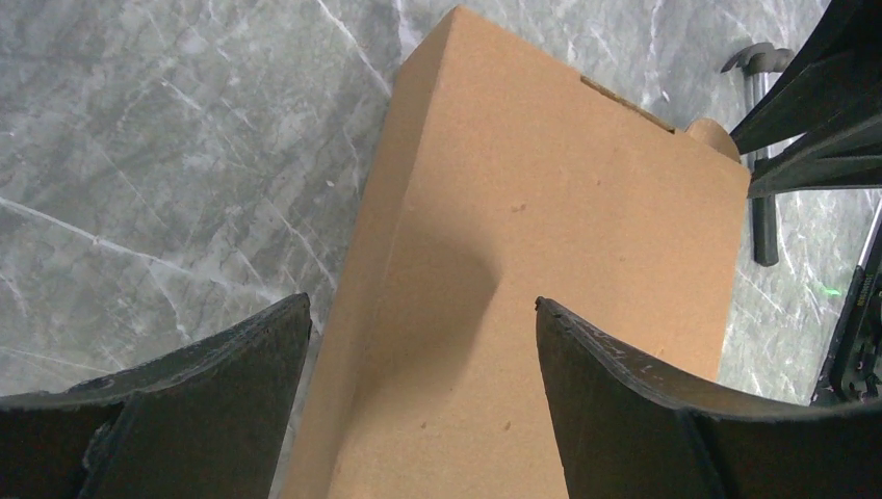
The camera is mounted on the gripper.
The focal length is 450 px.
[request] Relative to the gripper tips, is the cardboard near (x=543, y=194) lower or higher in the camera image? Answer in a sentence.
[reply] In the camera image, the cardboard near (x=543, y=194) appears higher than the gripper tips.
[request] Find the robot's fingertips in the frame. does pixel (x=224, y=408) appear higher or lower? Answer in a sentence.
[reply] Pixel (x=224, y=408) is lower in the frame.
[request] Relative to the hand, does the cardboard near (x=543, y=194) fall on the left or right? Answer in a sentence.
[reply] For alignment with the cardboard near (x=543, y=194), the direction of travel is right.
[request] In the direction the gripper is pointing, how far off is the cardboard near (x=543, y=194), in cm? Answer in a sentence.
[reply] The fingertips would draw even with the cardboard near (x=543, y=194) after a forward move of 5.0cm.
